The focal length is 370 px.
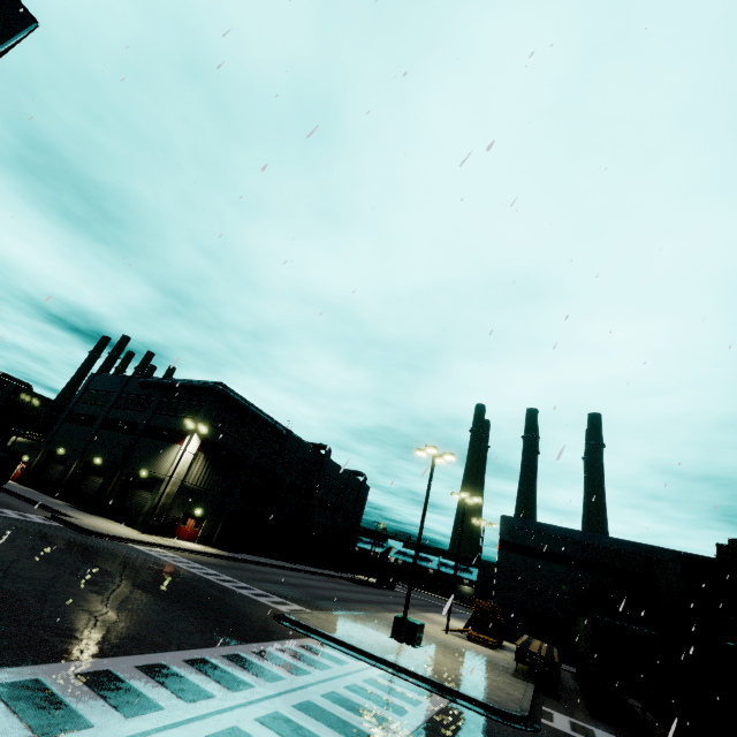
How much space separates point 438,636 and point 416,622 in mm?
7443

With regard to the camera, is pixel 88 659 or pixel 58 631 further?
pixel 58 631

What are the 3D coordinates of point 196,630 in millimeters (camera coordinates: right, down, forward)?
(-5599, 8520, 11984)

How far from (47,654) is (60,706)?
2.19 m

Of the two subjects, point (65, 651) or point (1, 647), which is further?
point (65, 651)

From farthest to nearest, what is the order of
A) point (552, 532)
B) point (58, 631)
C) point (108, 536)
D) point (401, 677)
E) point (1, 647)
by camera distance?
point (552, 532), point (108, 536), point (401, 677), point (58, 631), point (1, 647)

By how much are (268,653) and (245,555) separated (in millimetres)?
31860

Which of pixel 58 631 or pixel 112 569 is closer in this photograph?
pixel 58 631

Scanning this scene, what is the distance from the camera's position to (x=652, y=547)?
108ft

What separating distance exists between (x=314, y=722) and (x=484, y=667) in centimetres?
1471

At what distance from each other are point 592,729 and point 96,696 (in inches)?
703

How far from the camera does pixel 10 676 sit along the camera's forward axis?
6.57 m

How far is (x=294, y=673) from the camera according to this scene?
10.9 meters

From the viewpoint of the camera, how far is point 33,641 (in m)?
8.04

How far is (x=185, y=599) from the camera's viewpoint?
1546 centimetres

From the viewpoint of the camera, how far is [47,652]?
779 cm

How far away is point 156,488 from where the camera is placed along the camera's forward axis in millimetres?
34188

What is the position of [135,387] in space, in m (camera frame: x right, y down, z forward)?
(-27.94, 2.28, 44.16)

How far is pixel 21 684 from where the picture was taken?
253 inches

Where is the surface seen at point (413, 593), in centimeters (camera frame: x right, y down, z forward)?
(870, 4307, 7050)

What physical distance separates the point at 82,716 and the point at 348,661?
32.7 feet

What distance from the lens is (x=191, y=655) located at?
9867 mm

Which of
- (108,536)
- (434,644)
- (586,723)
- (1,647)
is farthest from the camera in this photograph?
(108,536)
